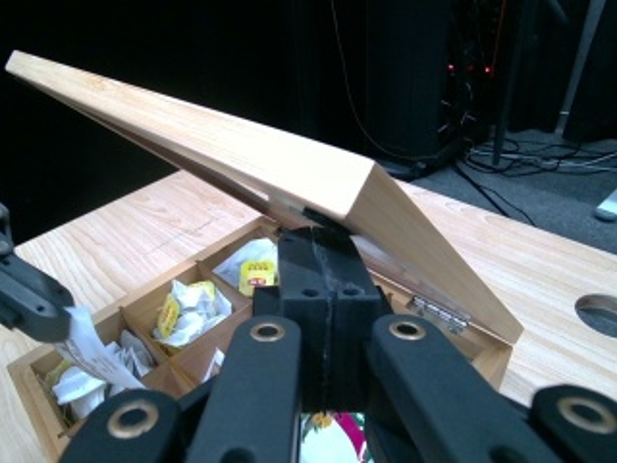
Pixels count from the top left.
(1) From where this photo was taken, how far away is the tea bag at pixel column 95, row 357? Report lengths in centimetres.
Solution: 18.2
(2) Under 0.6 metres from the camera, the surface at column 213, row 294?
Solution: Yes.
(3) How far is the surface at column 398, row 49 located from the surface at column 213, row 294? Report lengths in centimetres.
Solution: 154.4
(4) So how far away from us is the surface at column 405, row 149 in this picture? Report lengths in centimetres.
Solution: 183.4
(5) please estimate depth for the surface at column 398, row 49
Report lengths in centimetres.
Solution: 161.6
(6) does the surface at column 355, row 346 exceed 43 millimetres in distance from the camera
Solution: Yes.
